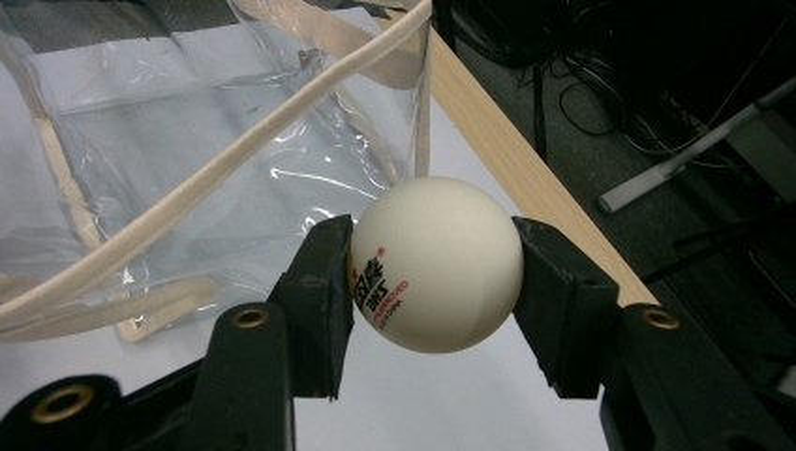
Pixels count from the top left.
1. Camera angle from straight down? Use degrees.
35
